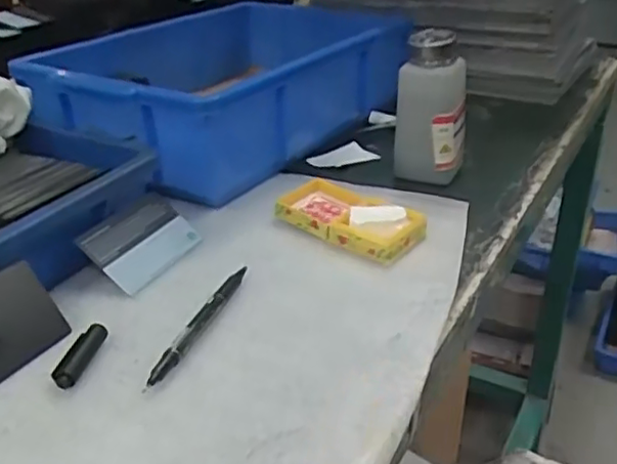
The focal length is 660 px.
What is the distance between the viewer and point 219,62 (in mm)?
747

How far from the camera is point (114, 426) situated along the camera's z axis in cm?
33.9

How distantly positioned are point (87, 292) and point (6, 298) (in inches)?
2.39

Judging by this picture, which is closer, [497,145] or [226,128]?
[226,128]

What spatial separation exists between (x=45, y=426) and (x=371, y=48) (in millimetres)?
452

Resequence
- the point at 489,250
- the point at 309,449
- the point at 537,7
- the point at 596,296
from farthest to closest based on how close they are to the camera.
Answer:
the point at 596,296 > the point at 537,7 > the point at 489,250 > the point at 309,449

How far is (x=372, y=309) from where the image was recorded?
427 mm

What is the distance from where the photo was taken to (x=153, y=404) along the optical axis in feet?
1.150

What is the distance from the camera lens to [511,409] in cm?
123.7

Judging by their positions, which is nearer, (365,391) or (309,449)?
(309,449)

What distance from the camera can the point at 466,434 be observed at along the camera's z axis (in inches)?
48.99

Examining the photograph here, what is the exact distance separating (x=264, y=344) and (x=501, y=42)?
0.489 metres

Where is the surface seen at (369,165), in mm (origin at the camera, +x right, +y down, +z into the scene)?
(58, -62, 622)

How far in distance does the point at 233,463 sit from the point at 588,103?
59.7cm

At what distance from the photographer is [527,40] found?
71.3cm

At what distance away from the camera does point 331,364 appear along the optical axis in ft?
1.257

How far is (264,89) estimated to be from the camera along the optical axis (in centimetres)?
53.5

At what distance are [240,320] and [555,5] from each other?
487 mm

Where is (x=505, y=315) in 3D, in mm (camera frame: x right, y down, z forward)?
(346, 147, 1162)

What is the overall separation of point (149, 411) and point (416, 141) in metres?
0.315

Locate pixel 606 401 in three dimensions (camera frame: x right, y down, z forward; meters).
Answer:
(0.601, 0.341, 1.340)

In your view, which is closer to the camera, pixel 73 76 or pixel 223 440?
pixel 223 440

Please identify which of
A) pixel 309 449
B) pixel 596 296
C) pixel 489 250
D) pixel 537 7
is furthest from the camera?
pixel 596 296
